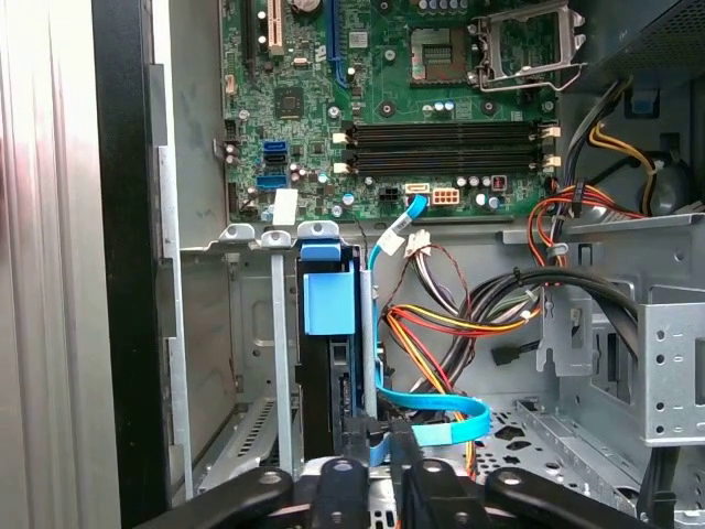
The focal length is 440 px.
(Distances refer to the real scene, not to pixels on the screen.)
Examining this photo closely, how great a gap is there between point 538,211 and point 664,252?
0.339 feet

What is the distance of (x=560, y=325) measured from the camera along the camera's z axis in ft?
0.93

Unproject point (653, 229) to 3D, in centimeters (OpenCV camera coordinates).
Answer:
(15.3, -2.1, 21.9)

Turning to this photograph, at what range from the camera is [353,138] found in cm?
30.9

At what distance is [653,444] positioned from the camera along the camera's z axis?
0.591ft

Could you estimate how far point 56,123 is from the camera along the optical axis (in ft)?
1.10

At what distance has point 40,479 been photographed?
34.7 cm

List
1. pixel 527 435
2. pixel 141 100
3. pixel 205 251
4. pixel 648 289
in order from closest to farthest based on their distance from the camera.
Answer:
pixel 141 100
pixel 205 251
pixel 648 289
pixel 527 435

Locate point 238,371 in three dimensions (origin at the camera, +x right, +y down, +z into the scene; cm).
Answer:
(-8.8, 7.8, 33.6)

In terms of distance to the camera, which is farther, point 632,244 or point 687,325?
point 632,244

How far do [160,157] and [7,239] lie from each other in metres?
0.26

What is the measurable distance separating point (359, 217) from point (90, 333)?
231 millimetres

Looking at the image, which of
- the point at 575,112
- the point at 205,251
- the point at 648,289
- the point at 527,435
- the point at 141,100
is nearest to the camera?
the point at 141,100

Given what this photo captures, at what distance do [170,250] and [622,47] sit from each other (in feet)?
0.91

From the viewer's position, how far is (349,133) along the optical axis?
302 mm

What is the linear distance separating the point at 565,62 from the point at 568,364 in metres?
0.20

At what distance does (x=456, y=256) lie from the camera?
1.095 ft

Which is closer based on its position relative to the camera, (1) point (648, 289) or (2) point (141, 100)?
(2) point (141, 100)

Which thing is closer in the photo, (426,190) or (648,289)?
(648,289)

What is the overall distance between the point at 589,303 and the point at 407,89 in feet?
0.64

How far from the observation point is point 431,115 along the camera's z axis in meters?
0.32

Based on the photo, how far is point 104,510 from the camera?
34.9cm

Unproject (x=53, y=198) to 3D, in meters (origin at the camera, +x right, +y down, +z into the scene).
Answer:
(-0.234, -0.056, 0.337)
